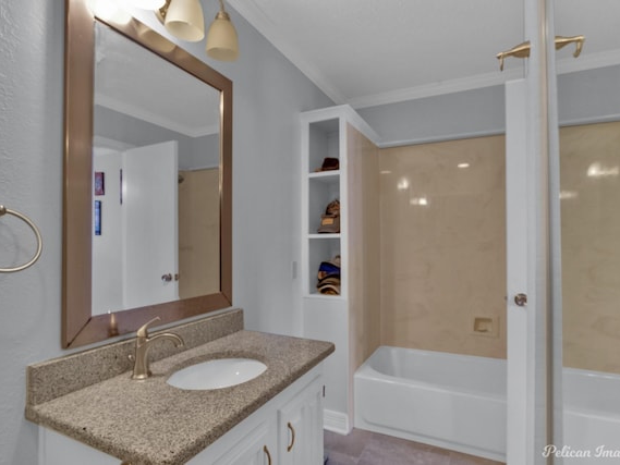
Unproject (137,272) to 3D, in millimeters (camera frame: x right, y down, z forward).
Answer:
(-618, 145, 1294)

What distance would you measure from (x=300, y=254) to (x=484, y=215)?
1.46 meters

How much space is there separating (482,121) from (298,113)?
4.63 ft

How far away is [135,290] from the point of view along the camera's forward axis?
50.3 inches

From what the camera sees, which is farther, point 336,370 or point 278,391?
point 336,370

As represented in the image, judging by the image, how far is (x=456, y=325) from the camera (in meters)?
2.86

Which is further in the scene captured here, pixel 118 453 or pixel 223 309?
pixel 223 309

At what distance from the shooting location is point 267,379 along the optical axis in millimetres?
1125

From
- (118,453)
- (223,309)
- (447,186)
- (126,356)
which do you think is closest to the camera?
(118,453)

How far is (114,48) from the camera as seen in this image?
120 cm

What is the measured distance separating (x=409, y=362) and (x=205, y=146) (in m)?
2.32

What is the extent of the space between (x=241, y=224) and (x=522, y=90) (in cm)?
147

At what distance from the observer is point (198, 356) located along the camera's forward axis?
1.34m

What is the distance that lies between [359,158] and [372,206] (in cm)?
46

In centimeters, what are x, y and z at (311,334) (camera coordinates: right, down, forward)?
(1, 68, 241)

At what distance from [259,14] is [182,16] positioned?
788 millimetres

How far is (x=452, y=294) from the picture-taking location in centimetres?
287

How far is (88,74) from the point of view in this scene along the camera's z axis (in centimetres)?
111

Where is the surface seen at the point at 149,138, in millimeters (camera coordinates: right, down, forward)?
(-599, -350, 1349)

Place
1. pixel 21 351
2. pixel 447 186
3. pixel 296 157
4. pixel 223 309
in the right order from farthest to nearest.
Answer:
pixel 447 186, pixel 296 157, pixel 223 309, pixel 21 351

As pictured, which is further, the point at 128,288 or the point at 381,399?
the point at 381,399

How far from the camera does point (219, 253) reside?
5.44 ft

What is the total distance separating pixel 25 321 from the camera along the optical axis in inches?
37.7
